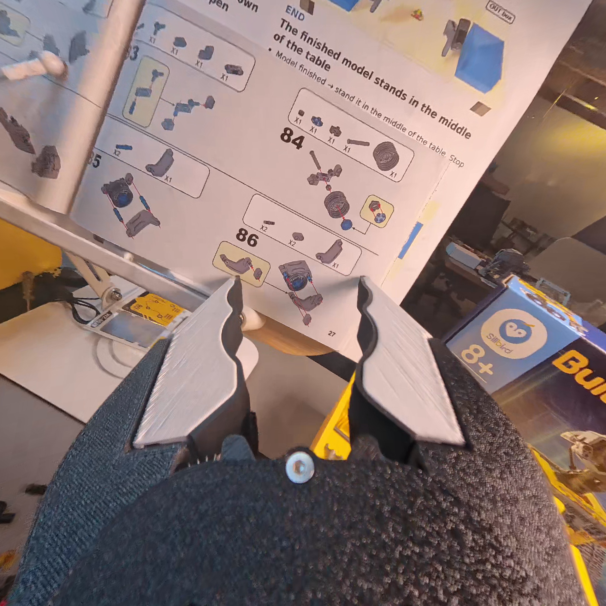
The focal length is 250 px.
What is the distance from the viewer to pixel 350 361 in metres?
0.416

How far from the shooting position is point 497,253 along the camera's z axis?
126.8 centimetres

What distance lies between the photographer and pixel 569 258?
1231mm

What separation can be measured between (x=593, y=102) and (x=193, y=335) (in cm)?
417.6

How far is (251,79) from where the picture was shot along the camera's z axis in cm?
13.5

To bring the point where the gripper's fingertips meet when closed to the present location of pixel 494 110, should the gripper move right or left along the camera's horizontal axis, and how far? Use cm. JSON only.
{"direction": "right", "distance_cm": 10.1}

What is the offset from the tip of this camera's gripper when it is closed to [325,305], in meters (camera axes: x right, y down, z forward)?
(0.014, 0.016, 0.001)

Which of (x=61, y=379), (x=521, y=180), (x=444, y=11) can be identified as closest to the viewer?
(x=444, y=11)

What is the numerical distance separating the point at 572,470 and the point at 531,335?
0.120 meters

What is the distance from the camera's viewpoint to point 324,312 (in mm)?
154

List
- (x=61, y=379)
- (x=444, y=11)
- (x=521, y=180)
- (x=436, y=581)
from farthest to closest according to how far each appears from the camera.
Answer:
(x=521, y=180)
(x=61, y=379)
(x=444, y=11)
(x=436, y=581)

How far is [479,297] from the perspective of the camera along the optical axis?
4.414 ft

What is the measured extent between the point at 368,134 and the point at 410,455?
14.9cm

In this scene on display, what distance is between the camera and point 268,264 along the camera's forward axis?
5.87 inches

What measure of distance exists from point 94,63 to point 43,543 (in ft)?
0.642

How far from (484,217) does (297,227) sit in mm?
2200

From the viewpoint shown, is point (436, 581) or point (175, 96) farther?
point (175, 96)

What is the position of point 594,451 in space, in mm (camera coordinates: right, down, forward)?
(235, 119, 204)

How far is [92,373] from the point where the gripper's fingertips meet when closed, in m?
0.237

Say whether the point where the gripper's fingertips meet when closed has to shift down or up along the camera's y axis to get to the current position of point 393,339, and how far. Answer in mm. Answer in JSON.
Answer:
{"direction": "down", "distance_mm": 27}

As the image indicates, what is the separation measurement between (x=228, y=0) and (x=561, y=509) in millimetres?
439

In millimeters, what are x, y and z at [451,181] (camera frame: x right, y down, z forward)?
(82, -67, 141)

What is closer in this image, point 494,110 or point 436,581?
point 436,581

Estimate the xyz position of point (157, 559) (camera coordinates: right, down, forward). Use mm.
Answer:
(-23, 41, 40)

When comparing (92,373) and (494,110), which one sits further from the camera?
(92,373)

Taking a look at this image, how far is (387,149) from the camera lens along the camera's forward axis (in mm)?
138

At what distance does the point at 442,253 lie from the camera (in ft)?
4.580
